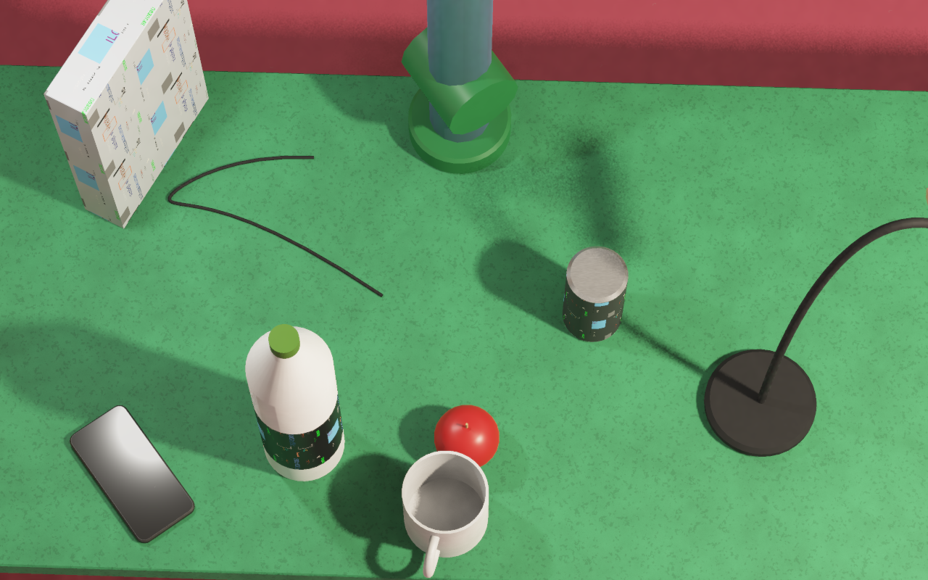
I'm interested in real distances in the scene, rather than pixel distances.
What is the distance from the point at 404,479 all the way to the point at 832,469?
1.548 feet

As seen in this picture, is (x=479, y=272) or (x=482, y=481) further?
(x=479, y=272)

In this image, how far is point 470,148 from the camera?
104.35 inches

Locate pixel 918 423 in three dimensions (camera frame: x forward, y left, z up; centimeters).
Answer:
(256.0, -49.6, -14.6)

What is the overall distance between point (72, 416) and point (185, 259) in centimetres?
21.9

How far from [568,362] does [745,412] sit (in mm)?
203

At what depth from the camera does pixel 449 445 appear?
2.493 meters

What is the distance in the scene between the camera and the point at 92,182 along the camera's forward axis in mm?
2564

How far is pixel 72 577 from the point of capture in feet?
10.523

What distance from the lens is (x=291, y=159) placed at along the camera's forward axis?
2.684m

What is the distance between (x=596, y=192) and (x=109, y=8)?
59.7cm

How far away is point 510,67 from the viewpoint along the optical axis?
350.9 centimetres

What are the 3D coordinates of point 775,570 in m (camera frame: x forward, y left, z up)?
(2.497, -0.332, -0.299)

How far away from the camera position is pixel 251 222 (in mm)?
2650

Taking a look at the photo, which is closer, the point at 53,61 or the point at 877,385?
the point at 877,385

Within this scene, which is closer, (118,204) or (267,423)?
(267,423)

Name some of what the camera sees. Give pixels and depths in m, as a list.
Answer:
- box (127,101): 2.477 m
- can (594,293): 2.488 m

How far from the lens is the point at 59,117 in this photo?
2435mm
